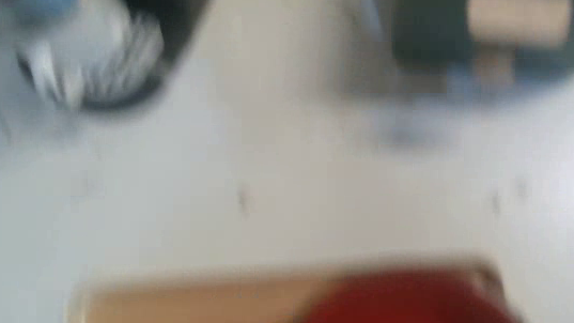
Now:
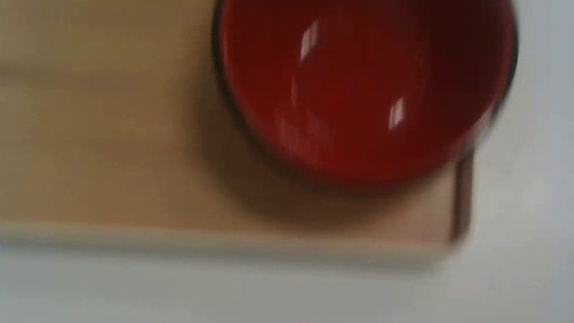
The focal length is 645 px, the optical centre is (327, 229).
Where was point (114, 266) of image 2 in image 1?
out of view
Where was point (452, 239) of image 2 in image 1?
out of view
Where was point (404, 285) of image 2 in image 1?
out of view
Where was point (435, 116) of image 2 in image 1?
out of view
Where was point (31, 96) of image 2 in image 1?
out of view
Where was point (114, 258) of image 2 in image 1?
out of view
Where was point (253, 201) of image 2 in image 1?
out of view
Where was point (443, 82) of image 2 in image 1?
out of view
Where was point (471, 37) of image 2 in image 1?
out of view
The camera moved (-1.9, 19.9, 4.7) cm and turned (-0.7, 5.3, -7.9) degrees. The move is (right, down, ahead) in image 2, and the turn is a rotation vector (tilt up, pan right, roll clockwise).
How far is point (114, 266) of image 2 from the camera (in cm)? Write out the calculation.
In image 1: out of view, so can't triangulate
Depth: about 37.9 cm
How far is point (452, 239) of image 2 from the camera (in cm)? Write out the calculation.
In image 1: out of view, so can't triangulate
Depth: about 38.8 cm
